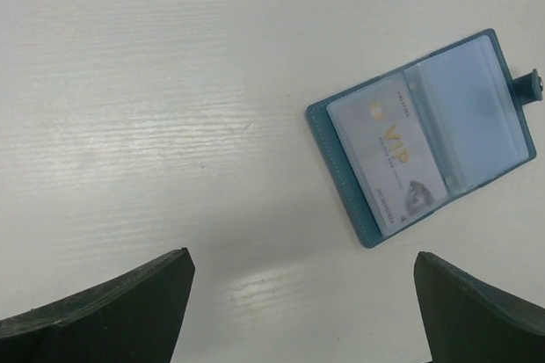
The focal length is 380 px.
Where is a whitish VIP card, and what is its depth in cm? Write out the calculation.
Location: (374, 114)
Opposite edges: (363, 88), (418, 217)
Size in the image = √((418 − 363)² + (217 − 88)²) = 140 px
Real size ≈ 9.5 cm
Depth = focal length × real size / size in the image = 380 × 9.5 / 140 = 25.8 cm
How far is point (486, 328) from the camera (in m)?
0.09
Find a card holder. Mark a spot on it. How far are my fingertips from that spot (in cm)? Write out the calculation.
Where the fingertips would meet: at (304, 257), depth ≈ 14.9 cm
Card holder: at (421, 134), depth ≈ 26.5 cm
Forward = object depth − fingertip depth = 26.5 − 14.9 = 11.6 cm
Right of the fingertips ≈ 7.8 cm
Down from the fingertips ≈ -7.3 cm
Straight-line distance = √(forward² + right² + down²) = √(11.6² + 7.8² + (-7.3)²) = 15.8 cm
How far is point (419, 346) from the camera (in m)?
0.29
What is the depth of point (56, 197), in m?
0.22
